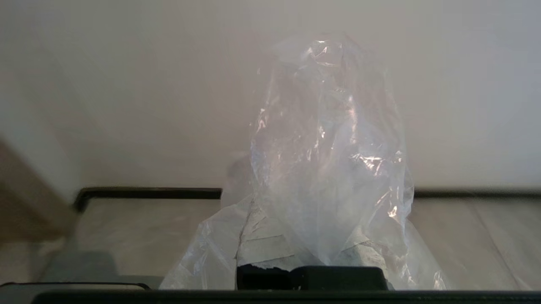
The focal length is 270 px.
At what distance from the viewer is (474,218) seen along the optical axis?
0.842 metres

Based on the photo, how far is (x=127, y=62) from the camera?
543mm

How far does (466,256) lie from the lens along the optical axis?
2.489 ft

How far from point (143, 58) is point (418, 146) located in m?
0.682

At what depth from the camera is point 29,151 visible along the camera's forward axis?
675 millimetres

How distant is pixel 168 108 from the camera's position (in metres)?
0.625

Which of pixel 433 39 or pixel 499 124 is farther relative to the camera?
pixel 499 124

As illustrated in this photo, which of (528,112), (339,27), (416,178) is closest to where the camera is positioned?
(339,27)

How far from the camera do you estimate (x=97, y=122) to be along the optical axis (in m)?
0.656

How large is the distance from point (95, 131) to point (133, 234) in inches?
12.24

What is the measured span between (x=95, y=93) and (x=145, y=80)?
0.124 meters

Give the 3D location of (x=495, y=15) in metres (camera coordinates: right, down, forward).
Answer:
(0.398, -0.245, 0.479)

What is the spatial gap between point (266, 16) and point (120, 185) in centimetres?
67.4

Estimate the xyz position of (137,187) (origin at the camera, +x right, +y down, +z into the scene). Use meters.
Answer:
(-0.411, 0.104, 0.853)

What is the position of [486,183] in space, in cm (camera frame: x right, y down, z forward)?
(66.0, 8.9, 83.0)

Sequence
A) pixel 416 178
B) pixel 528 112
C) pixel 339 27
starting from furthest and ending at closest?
pixel 416 178 > pixel 528 112 > pixel 339 27

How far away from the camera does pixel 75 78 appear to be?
1.868 feet

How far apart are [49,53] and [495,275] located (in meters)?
1.162

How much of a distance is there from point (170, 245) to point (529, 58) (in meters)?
0.935

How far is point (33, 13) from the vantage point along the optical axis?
0.476 meters

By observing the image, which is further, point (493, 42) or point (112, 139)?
point (112, 139)

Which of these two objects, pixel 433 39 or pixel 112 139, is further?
pixel 112 139

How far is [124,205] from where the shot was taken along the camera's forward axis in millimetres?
853
